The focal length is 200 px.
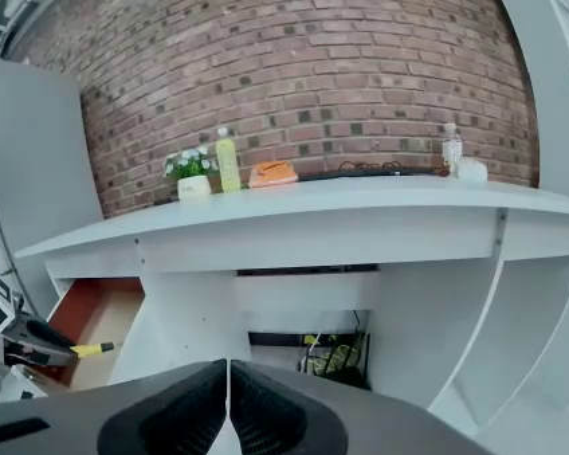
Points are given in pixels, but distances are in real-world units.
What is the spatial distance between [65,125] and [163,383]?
1128mm

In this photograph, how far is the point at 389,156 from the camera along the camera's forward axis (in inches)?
29.58

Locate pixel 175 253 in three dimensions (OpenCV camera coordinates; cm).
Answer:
(-14.9, 3.2, 25.2)

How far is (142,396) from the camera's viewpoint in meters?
0.046

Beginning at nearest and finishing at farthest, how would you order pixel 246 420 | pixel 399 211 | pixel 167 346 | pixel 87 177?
pixel 246 420 < pixel 399 211 < pixel 167 346 < pixel 87 177

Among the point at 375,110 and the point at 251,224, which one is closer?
the point at 251,224

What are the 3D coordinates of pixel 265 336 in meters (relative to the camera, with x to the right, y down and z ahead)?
(-0.074, 0.505, 0.868)

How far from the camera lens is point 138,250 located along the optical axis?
251mm

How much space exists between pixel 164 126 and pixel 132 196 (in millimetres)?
358

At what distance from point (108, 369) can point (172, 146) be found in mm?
816

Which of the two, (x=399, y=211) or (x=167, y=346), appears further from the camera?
(x=167, y=346)

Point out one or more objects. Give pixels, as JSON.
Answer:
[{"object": "white pedestal", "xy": [192, 316]}]

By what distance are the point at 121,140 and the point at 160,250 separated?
33.94 inches

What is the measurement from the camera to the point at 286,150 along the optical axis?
75.7cm

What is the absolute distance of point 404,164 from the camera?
75.6 cm

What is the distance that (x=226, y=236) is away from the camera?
0.247 metres

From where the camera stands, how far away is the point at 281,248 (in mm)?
251

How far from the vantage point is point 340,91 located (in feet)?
2.317
